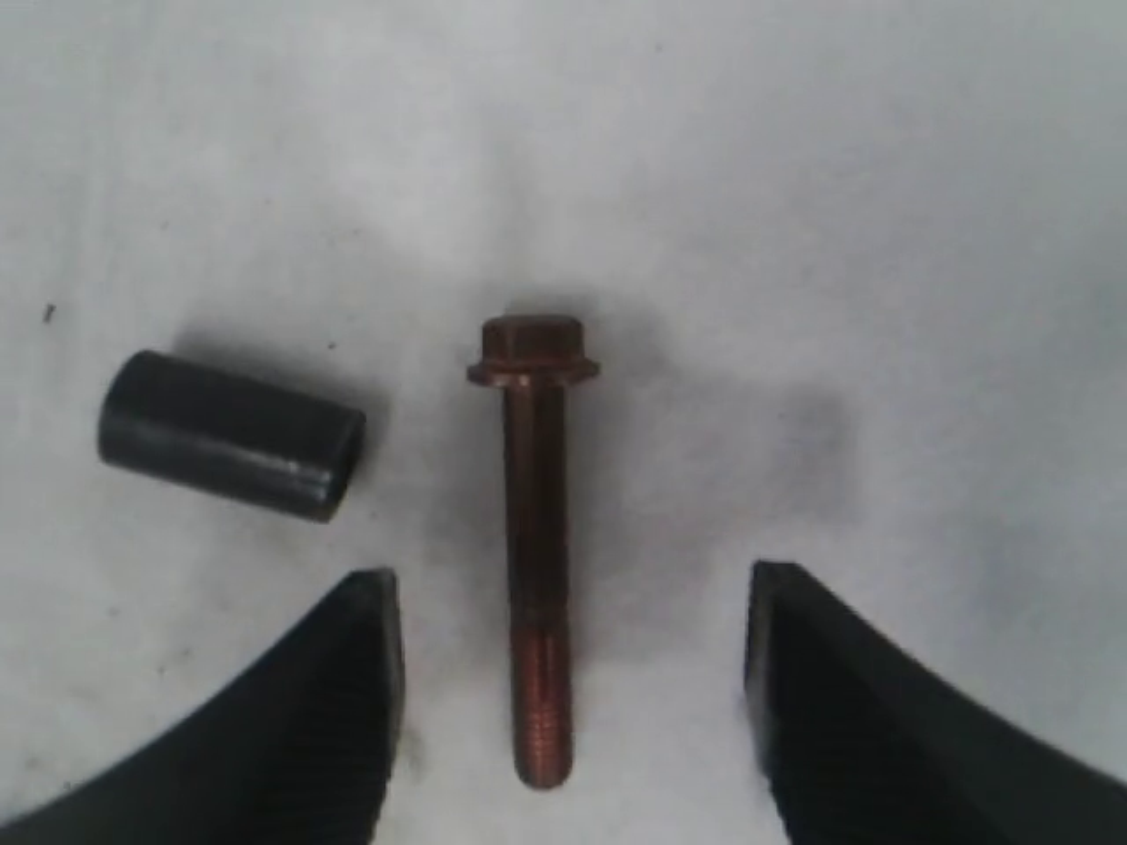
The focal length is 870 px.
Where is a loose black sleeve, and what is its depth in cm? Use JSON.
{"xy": [231, 435], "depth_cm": 12.6}
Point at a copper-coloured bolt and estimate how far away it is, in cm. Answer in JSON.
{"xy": [532, 548], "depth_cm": 13.2}
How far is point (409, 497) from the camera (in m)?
0.14
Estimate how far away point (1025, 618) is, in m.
0.15
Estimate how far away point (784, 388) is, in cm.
14.2
